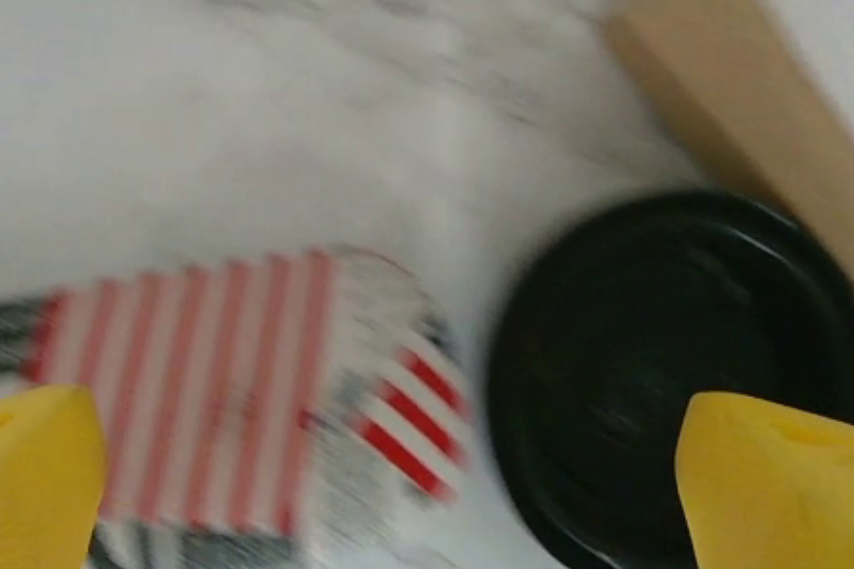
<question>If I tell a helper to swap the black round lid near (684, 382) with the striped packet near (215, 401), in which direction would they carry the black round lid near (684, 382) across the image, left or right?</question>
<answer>Left.</answer>
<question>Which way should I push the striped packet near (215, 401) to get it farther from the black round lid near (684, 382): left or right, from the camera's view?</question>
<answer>Left.</answer>
